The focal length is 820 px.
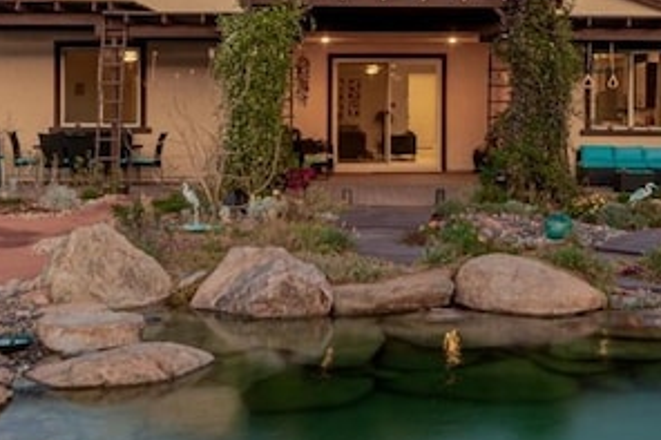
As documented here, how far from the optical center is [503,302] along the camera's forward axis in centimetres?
720

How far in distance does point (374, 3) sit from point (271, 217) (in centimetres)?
391

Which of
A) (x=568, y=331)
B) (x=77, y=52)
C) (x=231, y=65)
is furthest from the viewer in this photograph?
(x=77, y=52)

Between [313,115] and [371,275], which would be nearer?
[371,275]

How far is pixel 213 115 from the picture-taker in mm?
15190

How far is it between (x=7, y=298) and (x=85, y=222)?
13.6ft

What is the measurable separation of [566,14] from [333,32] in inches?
188

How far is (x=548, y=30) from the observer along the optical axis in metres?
11.2

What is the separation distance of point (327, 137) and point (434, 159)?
2338 mm

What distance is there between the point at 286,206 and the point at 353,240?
1475 mm

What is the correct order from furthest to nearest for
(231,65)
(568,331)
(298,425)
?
(231,65), (568,331), (298,425)

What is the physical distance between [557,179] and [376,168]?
5.21 meters

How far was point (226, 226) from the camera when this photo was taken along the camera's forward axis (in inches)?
376

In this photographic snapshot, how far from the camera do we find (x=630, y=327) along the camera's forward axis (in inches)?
268

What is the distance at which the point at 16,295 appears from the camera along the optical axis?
24.0 feet

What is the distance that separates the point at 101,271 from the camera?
7.38m

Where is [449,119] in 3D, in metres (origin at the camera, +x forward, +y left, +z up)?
(15.77, -2.32, 1.96)

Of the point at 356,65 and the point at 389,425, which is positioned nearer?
the point at 389,425

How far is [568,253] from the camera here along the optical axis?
7.81 m

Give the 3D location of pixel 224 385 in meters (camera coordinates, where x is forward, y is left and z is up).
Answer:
(5.70, 0.70, -1.09)

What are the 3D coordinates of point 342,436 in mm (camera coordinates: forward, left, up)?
(4997, -77, -1251)

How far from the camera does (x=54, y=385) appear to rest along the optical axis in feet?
18.0
